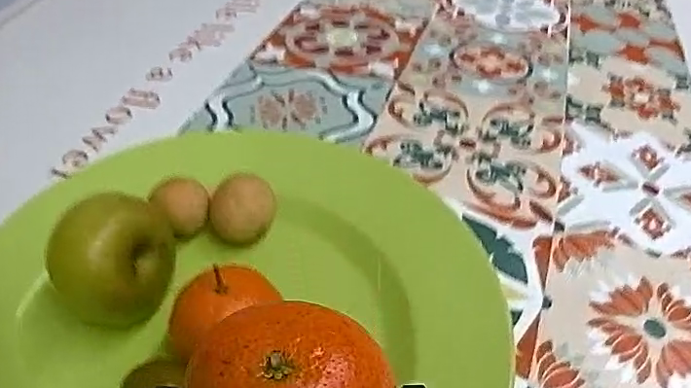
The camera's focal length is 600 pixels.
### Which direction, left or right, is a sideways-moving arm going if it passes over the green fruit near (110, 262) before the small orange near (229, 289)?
right

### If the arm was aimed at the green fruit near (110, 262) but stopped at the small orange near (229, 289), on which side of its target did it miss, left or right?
right

